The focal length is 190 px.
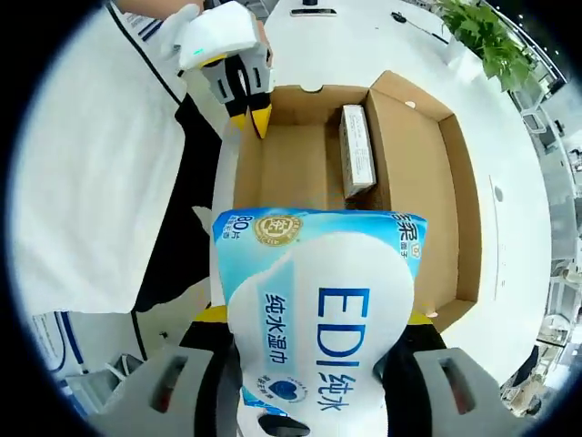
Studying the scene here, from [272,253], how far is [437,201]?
235mm

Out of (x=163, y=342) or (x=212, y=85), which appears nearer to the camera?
(x=212, y=85)

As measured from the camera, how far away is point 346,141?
0.727ft

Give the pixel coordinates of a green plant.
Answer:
(492, 36)

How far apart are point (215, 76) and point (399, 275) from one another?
0.254m

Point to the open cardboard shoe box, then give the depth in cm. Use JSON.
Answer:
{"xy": [300, 168], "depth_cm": 27.5}

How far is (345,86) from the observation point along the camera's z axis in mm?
194

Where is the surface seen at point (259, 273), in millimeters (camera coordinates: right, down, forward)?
(-17, 19, 68)

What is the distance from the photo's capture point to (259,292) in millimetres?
67

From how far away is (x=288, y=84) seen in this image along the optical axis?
0.302m

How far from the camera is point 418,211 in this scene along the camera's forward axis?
19.2 centimetres

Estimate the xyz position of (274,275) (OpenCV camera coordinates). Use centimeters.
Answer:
(-1.1, 1.9, 6.7)

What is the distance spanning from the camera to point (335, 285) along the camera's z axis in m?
0.063

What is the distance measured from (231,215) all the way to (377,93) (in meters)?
0.238

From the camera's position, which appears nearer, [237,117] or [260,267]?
[260,267]

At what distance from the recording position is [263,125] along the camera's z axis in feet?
0.728

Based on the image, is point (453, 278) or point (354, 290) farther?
point (453, 278)

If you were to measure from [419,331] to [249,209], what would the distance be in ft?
0.324

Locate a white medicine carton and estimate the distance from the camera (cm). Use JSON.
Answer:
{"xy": [356, 149], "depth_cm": 20.9}

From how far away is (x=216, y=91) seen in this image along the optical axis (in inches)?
6.90
